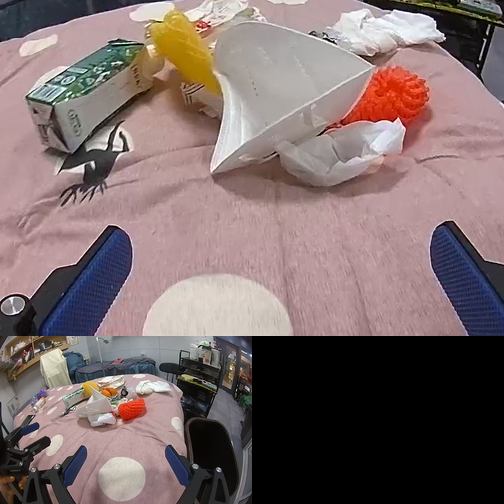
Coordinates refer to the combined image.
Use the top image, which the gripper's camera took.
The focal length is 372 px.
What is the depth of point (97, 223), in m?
0.20
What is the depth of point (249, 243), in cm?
18.6
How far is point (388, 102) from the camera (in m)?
0.29
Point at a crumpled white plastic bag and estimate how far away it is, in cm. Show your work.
Position in the image: (337, 152)
Edge pixels: (286, 170), (403, 137)
Size in the image = √((403 - 286)² + (170 - 137)²) = 122 px
True size ≈ 7.8 cm
Depth = focal length × true size / size in the image = 372 × 7.8 / 122 = 23.8 cm
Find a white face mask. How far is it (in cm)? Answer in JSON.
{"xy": [282, 92], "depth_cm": 25.7}
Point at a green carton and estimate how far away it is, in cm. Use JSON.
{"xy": [89, 95], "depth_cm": 25.4}
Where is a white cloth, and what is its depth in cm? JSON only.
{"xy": [388, 31], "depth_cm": 38.4}
